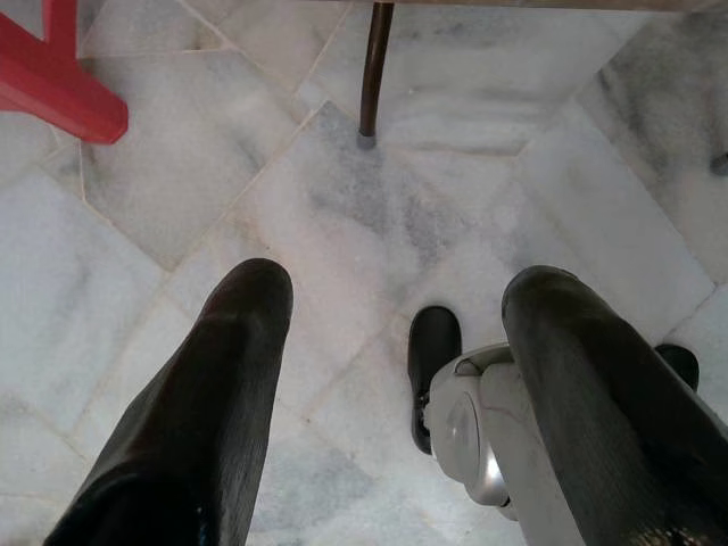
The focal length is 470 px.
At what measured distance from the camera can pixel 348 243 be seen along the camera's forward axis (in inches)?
25.26

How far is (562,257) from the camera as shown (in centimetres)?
62.4

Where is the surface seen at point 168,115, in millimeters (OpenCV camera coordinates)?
(-283, -225, 662)

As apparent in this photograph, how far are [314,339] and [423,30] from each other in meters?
0.46

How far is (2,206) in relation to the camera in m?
0.68

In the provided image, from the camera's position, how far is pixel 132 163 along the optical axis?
66.5 cm

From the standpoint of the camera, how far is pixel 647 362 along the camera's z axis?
6.8cm

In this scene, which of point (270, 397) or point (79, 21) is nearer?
point (270, 397)

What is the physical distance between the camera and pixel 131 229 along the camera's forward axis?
2.176 ft

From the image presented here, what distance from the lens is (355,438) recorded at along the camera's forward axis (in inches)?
24.99

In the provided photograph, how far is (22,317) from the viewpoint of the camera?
26.59 inches

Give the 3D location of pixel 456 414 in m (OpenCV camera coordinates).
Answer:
(0.062, 0.097, 0.309)

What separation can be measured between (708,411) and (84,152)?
78.5 cm

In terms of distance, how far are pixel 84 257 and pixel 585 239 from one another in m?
0.71

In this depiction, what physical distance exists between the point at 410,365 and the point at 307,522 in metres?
0.27

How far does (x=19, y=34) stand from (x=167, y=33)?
0.20m

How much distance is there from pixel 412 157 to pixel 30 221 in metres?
0.57

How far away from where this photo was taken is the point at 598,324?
0.08 m

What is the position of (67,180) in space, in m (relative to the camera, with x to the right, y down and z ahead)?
(-0.437, -0.133, 0.672)

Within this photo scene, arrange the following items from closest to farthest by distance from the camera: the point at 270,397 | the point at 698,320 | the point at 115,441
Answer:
the point at 115,441 < the point at 270,397 < the point at 698,320

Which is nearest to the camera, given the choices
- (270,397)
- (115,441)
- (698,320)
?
(115,441)

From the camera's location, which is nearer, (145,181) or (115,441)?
(115,441)

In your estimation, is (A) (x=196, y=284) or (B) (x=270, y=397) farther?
(A) (x=196, y=284)
